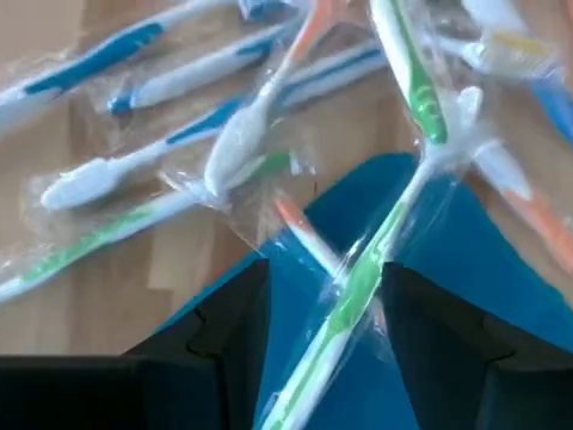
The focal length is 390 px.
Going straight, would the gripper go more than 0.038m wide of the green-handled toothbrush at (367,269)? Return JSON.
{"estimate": false}
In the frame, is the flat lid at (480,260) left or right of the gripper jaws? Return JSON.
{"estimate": "right"}
